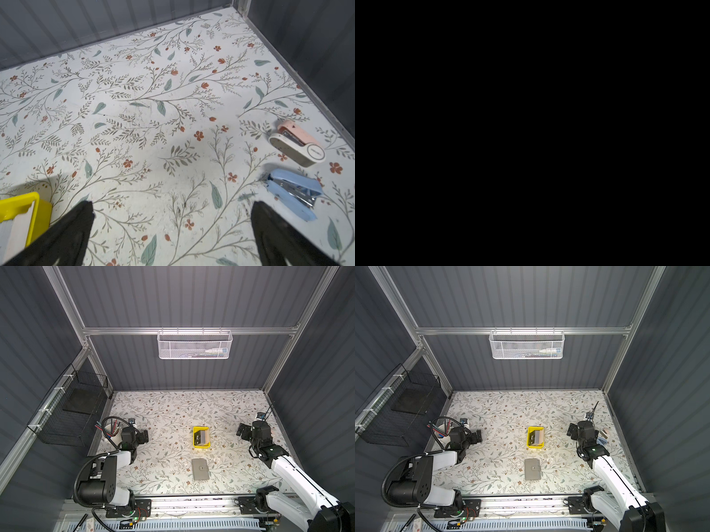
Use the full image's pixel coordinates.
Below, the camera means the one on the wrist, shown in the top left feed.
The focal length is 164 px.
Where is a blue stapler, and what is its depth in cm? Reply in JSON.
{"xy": [293, 191], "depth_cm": 20.4}
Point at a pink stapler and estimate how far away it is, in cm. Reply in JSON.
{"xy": [296, 144], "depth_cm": 23.5}
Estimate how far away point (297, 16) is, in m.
0.332
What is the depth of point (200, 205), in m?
0.232
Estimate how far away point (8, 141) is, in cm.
32.4
